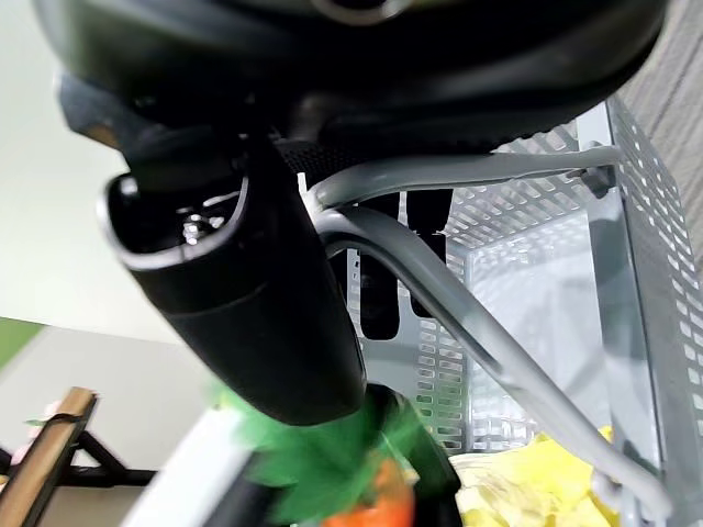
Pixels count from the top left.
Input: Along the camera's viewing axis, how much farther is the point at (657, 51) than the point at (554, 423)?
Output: 583 millimeters
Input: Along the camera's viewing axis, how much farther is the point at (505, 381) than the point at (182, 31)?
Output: 67 millimeters
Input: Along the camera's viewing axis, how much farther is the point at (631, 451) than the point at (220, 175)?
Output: 85 millimeters
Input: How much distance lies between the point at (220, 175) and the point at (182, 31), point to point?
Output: 20 millimeters
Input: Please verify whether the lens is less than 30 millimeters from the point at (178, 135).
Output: nope
